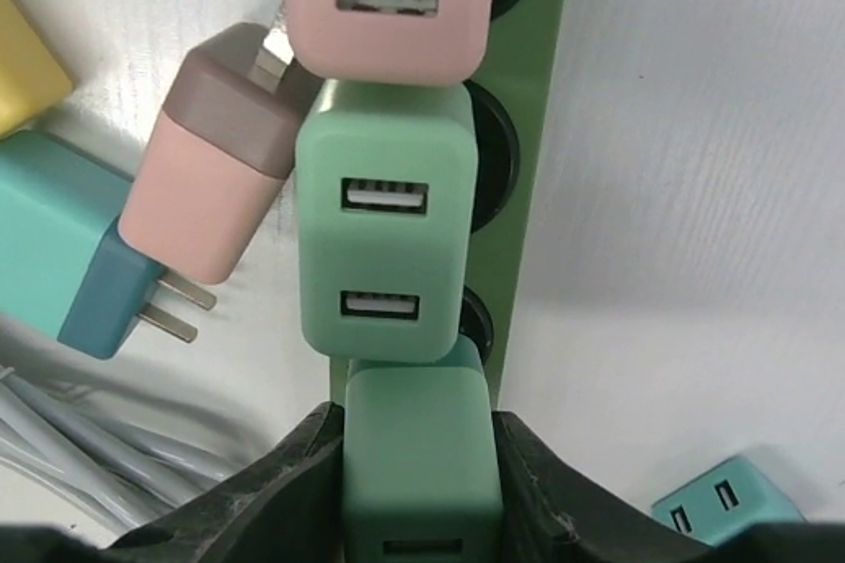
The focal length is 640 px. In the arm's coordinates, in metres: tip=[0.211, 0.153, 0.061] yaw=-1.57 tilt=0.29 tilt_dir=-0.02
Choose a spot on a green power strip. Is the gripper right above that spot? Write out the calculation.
Green power strip: at (514, 70)
Going straight down, the gripper lands at: (417, 414)
Gap right in the picture ≈ 0.020 m
Gap up in the picture ≈ 0.071 m
Picture right, in the arm's axes = (cos(yaw), sin(yaw)) = (cos(-1.57), sin(-1.57)) = (0.001, -1.000)
Picture up, in the arm's axes = (-sin(yaw), cos(yaw)) = (1.000, 0.001)
Move = gap right * picture right + gap up * picture up = 0.020 * (0.001, -1.000) + 0.071 * (1.000, 0.001) = (0.071, -0.020) m
Goal = tip + move = (0.211, 0.153) + (0.071, -0.020) = (0.282, 0.133) m
Distance to move = sqrt(0.071^2 + (-0.020)^2) = 0.074 m
Lined up (within 0.02 m)? 0.074 >= 0.02, so no
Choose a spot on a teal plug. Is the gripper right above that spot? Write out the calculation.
Teal plug: at (387, 160)
Going straight down, the gripper lands at: (417, 414)
Gap right in the picture ≈ -0.003 m
Gap up in the picture ≈ 0.068 m
Picture right, in the arm's axes = (cos(yaw), sin(yaw)) = (cos(-1.57), sin(-1.57)) = (0.001, -1.000)
Picture up, in the arm's axes = (-sin(yaw), cos(yaw)) = (1.000, 0.001)
Move = gap right * picture right + gap up * picture up = -0.003 * (0.001, -1.000) + 0.068 * (1.000, 0.001) = (0.068, 0.003) m
Goal = tip + move = (0.211, 0.153) + (0.068, 0.003) = (0.279, 0.156) m
Distance to move = sqrt(0.068^2 + 0.003^2) = 0.068 m
Lined up (within 0.02 m)? 0.068 >= 0.02, so no
